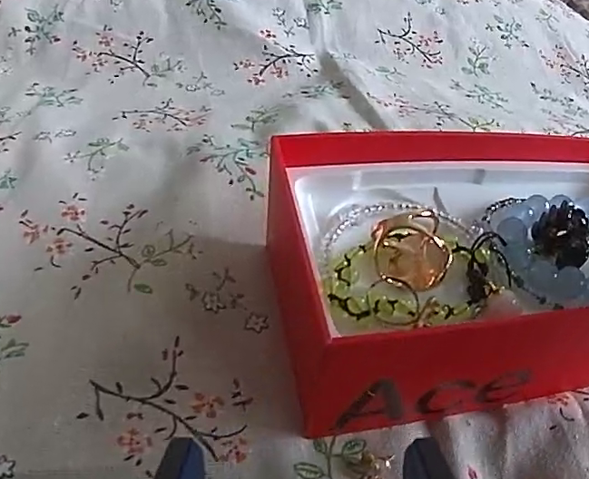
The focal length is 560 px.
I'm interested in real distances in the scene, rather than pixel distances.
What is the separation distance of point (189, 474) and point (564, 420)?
0.480 ft

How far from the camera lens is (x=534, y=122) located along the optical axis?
1.134 feet

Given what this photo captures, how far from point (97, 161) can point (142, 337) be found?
0.375 ft

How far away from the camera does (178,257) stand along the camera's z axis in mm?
214

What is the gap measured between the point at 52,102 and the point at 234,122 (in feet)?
0.396

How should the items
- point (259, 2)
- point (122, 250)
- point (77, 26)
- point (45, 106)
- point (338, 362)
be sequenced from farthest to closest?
point (259, 2), point (77, 26), point (45, 106), point (122, 250), point (338, 362)

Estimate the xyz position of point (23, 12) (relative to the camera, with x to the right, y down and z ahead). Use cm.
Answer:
(-20.1, -17.7, 36.2)

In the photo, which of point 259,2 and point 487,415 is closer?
point 487,415

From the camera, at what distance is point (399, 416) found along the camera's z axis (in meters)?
0.178

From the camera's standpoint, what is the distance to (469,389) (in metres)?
0.173

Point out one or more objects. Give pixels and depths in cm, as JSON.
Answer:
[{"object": "small gold trinket", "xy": [372, 470], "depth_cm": 16.9}]

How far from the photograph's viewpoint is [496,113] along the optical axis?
1.155 ft

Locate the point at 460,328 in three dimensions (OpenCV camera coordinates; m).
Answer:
(0.045, 0.023, 0.144)

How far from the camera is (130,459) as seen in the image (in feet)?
0.507

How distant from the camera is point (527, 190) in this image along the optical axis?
0.223 metres

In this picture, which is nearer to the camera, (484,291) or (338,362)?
(338,362)

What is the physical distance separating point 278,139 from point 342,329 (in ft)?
0.246

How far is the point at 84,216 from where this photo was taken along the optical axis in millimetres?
234
